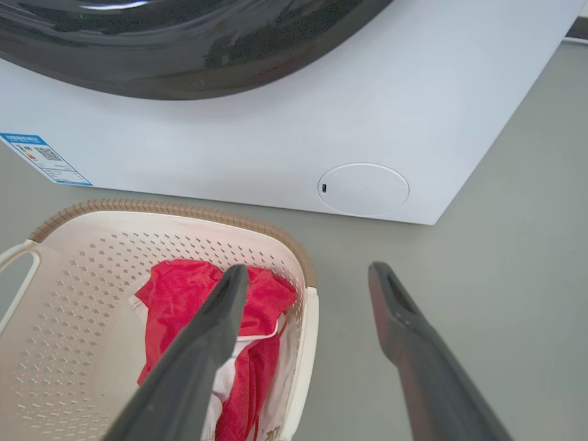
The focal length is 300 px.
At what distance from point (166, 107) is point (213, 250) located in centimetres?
15.8

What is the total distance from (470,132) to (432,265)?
197 mm

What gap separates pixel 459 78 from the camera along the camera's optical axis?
0.695 ft

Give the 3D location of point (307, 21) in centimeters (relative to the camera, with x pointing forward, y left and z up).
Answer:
(17.9, -0.8, 11.9)

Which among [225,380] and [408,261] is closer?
[225,380]

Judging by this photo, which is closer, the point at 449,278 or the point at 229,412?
the point at 229,412

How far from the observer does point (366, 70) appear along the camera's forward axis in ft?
0.721

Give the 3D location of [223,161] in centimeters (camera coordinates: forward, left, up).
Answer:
(36.0, 8.3, 6.9)

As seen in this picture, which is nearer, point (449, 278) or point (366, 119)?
point (366, 119)

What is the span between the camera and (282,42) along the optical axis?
193 millimetres

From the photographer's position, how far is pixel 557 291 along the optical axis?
0.362 m

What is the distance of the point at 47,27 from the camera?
215 mm

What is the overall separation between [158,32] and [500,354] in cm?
46.0

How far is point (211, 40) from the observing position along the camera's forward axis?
20.3 cm

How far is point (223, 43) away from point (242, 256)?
0.211 meters

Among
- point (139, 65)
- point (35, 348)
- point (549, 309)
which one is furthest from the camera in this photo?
point (549, 309)

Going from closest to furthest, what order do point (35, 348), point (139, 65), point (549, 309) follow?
point (139, 65), point (35, 348), point (549, 309)

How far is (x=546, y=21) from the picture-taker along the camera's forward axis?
16.7cm

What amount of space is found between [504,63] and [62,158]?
0.525 meters

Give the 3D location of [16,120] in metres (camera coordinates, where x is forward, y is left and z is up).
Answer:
(0.362, 0.337, 0.121)

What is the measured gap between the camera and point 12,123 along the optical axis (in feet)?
1.208

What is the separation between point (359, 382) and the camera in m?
0.344

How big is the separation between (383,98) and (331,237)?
223 millimetres
